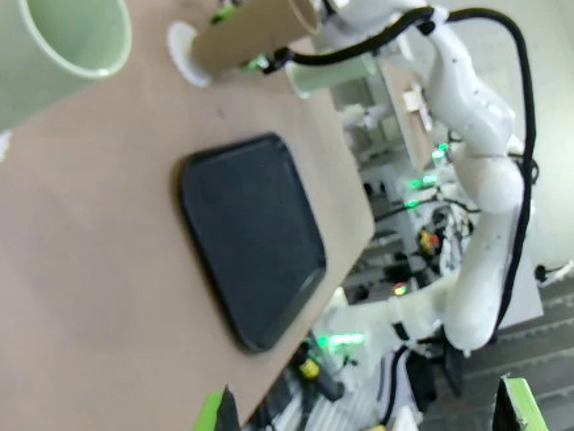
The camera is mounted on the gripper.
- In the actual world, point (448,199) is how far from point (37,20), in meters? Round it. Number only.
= 2.28
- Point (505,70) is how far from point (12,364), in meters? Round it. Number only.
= 5.49
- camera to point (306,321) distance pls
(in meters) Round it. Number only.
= 0.74
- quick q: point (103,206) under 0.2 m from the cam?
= no
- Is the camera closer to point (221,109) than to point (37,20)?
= no
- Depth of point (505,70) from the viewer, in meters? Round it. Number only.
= 4.79
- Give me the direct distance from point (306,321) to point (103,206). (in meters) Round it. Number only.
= 0.41
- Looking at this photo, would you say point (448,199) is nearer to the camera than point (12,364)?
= no
